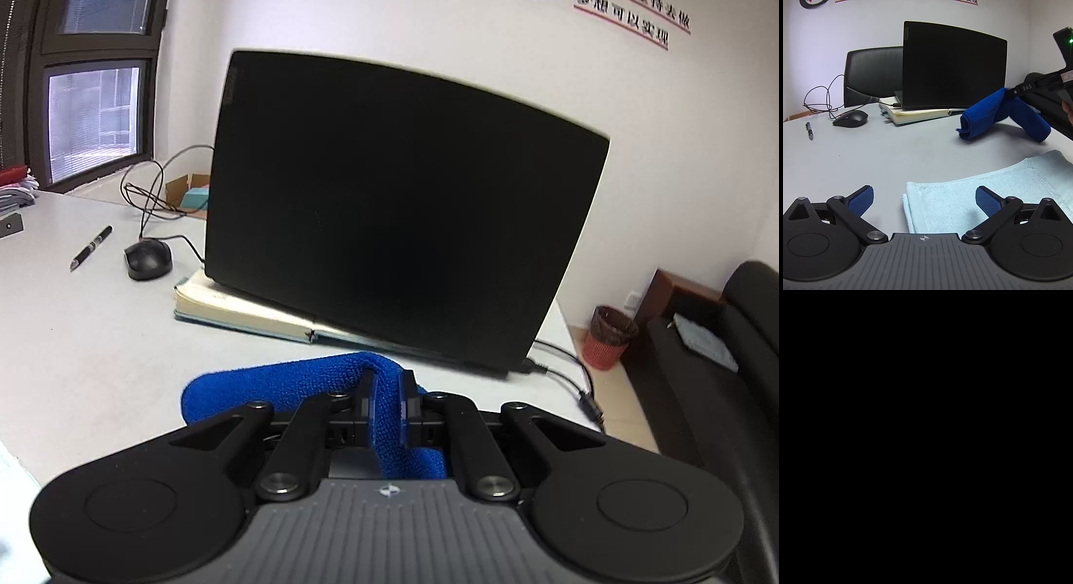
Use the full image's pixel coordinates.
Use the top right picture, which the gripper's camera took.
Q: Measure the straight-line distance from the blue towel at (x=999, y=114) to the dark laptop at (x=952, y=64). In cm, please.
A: roughly 17.4 centimetres
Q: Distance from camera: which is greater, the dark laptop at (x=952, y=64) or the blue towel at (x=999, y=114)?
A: the dark laptop
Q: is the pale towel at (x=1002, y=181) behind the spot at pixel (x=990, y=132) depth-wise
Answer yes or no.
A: no
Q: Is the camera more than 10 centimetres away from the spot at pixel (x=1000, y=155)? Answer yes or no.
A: yes
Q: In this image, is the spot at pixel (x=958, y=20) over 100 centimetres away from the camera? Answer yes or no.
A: yes
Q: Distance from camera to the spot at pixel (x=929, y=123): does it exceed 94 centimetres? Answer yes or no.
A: no
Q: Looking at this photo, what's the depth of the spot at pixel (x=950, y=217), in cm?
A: roughly 15.6 centimetres
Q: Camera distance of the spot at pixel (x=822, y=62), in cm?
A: roughly 124.7 centimetres
